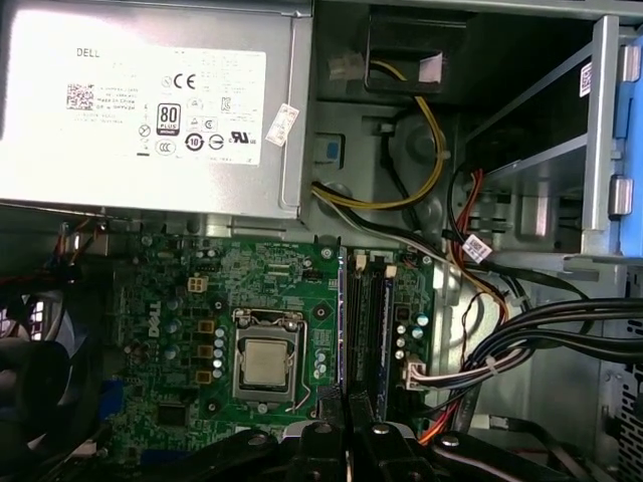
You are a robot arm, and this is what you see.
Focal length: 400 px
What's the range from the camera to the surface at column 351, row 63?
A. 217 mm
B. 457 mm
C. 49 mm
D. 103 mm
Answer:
A.
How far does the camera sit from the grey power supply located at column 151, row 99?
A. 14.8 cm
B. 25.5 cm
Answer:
A.
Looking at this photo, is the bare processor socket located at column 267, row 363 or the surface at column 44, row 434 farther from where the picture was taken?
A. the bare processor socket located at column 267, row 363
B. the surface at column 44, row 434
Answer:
A.
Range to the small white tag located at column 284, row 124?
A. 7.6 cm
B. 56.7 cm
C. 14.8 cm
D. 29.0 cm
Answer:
C.
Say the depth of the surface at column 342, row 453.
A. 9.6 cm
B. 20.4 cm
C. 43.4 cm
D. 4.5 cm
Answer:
A.
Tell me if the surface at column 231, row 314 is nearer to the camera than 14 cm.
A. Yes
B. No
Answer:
B.
